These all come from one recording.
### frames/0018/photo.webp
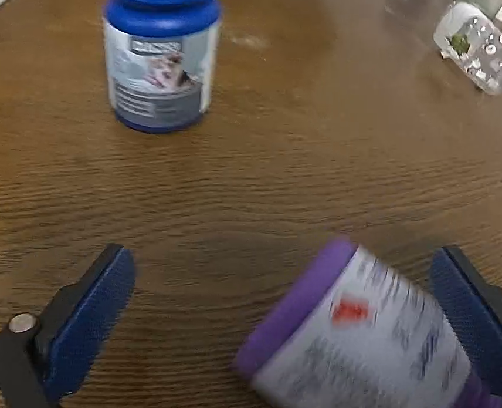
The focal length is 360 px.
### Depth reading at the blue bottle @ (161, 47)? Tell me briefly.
6.2 inches from the camera.

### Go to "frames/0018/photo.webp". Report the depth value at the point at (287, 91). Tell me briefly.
9.9 inches, roughly.

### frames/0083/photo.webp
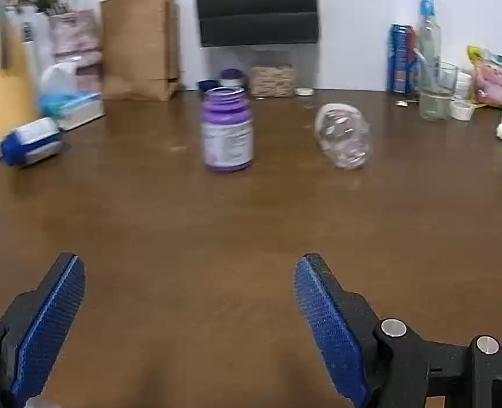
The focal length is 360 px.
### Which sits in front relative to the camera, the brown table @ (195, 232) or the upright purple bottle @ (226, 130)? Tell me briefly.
That would be the brown table.

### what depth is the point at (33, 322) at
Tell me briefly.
2.8 inches, roughly.

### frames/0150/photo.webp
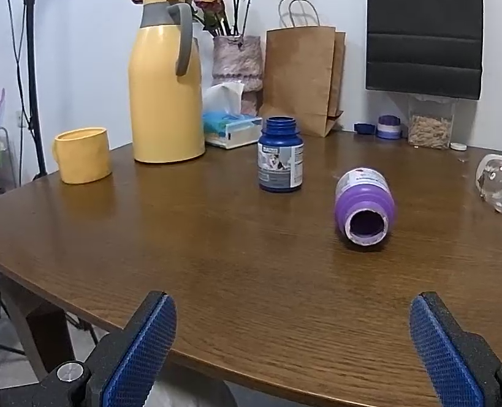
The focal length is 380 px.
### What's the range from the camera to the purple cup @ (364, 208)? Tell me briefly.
Roughly 13.7 inches.

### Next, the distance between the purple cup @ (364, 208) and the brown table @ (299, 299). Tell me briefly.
I get 4.3 inches.

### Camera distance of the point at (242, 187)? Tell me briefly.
Estimated at 21.6 inches.

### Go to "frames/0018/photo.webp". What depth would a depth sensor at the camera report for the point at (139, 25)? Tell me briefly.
Approximately 5.8 inches.

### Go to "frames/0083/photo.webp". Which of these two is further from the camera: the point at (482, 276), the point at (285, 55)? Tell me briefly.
Probably the point at (285, 55).

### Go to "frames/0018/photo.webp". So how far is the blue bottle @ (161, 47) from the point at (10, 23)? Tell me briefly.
Best guess: 8.6 inches.

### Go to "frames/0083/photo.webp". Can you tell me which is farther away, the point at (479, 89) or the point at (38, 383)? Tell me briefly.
I'd go with the point at (479, 89).

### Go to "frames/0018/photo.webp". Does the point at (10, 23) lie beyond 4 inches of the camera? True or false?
True

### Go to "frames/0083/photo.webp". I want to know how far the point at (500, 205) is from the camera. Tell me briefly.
Its depth is about 14.3 inches.

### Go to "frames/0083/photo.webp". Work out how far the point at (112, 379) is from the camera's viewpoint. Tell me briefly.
Around 8.1 inches.

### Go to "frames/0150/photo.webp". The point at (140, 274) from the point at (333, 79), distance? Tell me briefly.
roughly 26.8 inches

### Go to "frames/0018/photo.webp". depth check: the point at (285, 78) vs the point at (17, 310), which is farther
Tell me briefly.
The point at (285, 78) sits farther back.

